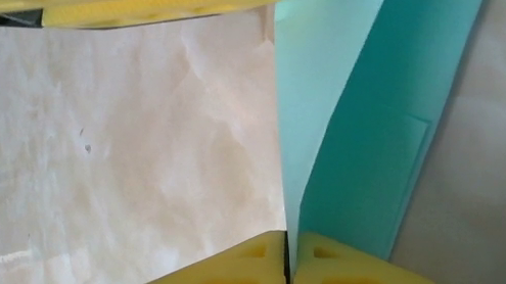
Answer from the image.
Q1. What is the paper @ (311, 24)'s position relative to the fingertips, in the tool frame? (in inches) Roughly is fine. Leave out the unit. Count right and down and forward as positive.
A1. +0, -2, +1

